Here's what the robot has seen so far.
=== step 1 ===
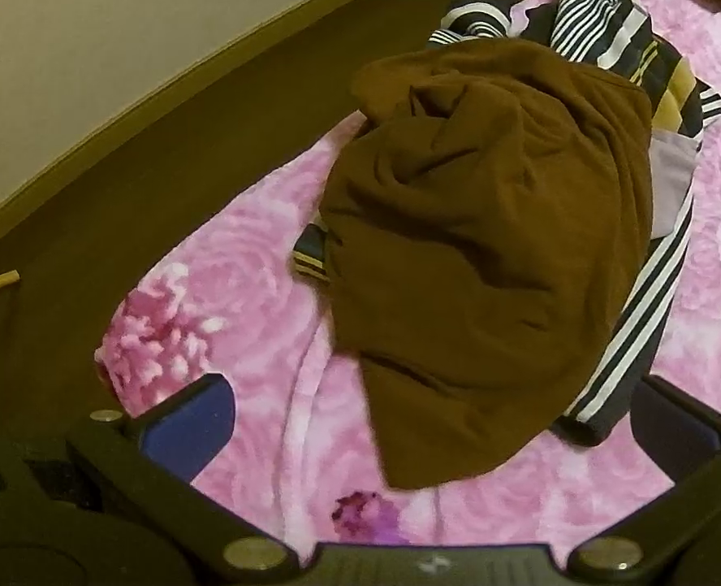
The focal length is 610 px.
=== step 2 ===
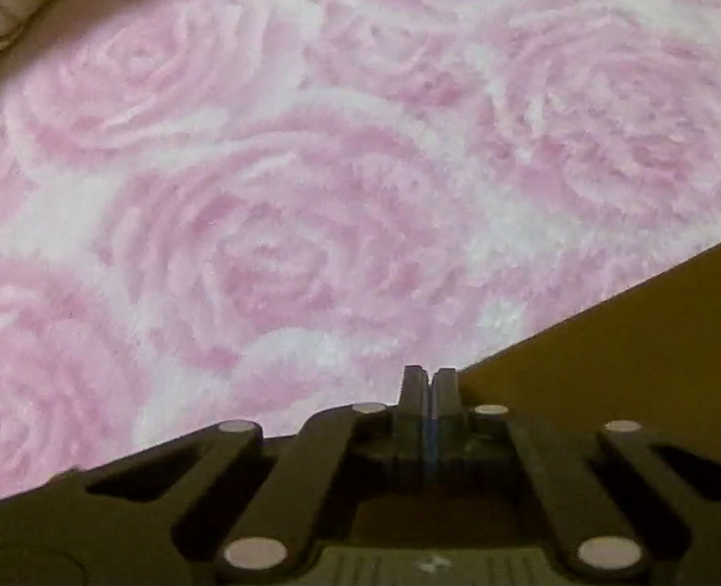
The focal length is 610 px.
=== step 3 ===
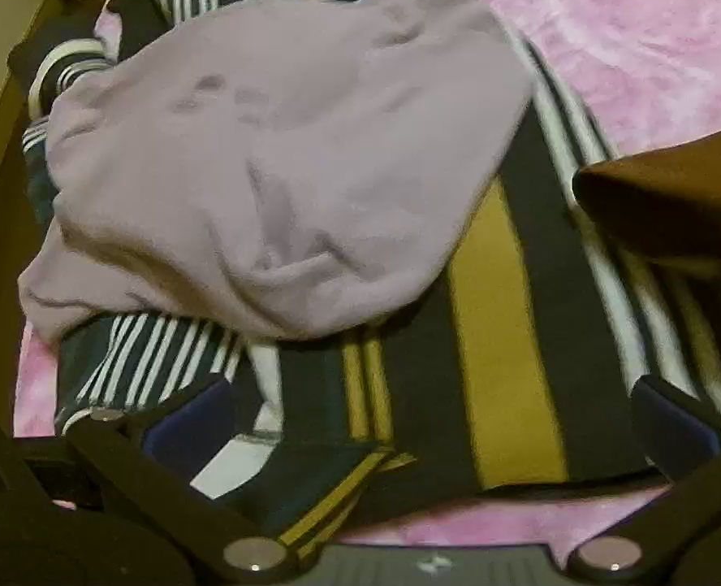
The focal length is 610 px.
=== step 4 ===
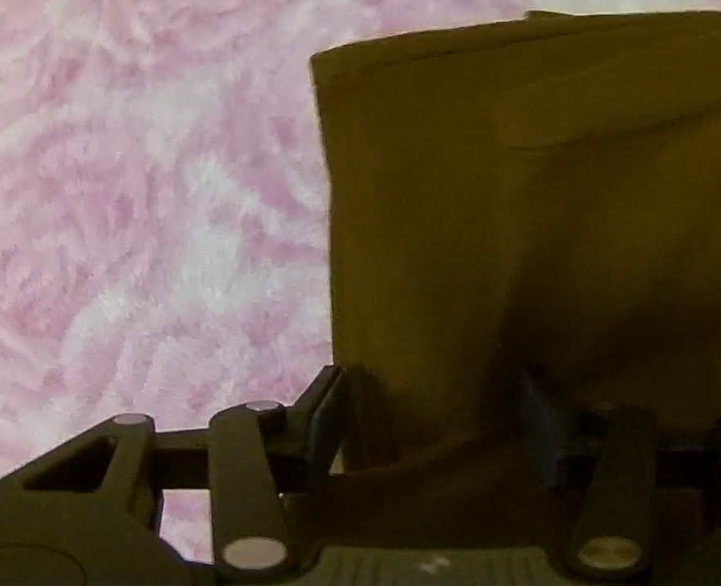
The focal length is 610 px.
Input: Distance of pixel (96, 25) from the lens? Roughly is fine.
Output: 26 centimetres
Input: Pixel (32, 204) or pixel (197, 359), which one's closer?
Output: pixel (197, 359)
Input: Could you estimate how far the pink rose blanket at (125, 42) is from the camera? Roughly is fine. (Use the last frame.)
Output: 25 centimetres
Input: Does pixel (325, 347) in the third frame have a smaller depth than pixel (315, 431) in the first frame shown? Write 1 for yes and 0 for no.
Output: 1
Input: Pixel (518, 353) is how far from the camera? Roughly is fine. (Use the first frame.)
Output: 41 centimetres
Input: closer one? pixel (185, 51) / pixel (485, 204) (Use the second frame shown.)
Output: pixel (485, 204)
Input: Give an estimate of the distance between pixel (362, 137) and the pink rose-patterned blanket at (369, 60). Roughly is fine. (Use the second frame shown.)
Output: 4 centimetres
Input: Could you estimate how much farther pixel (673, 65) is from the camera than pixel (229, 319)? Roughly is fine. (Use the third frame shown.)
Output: 8 centimetres
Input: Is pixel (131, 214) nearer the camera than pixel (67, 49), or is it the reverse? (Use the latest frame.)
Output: pixel (131, 214)
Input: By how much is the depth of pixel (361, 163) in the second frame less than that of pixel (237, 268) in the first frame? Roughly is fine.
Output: 25 centimetres
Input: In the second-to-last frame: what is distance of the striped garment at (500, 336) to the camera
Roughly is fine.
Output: 24 centimetres
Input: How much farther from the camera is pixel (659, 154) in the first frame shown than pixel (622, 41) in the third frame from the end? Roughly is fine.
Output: 23 centimetres
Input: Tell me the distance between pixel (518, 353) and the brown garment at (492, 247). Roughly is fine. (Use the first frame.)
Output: 8 centimetres
